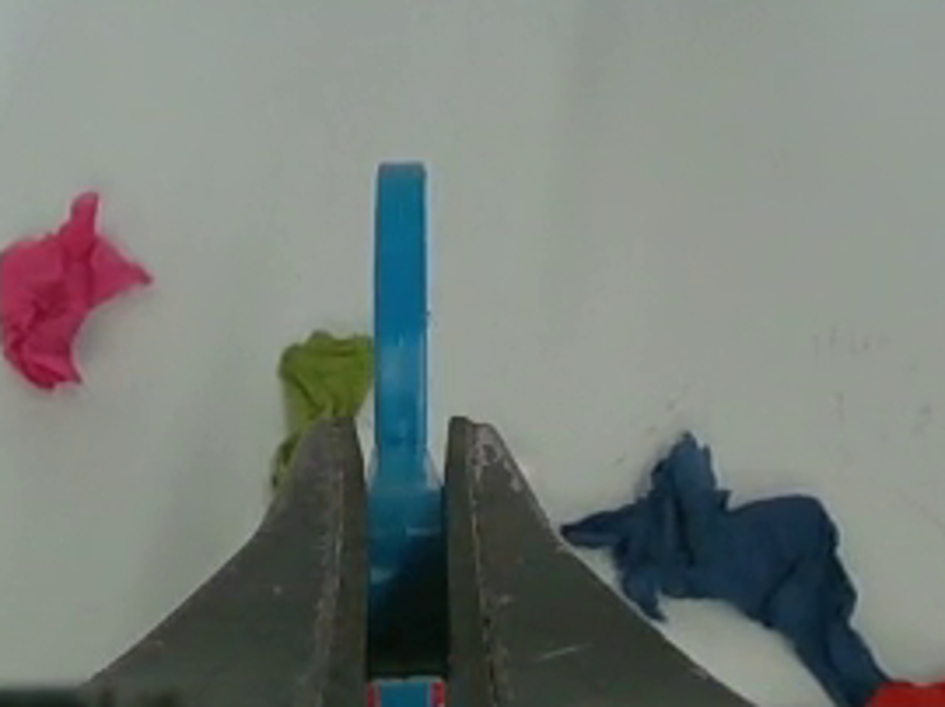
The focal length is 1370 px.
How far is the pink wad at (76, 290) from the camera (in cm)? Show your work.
Physical span ~ 6.8 cm
Edge pixels: (0, 344), (126, 255)
Apparent span = sqrt((126 - 0)**2 + (344 - 255)**2) = 154 px
Distance = focal length * physical span / apparent span = 1370 * 6.8 / 154 = 60.5 cm
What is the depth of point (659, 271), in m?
0.613
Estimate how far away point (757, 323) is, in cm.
59.6
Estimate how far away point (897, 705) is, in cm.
49.3
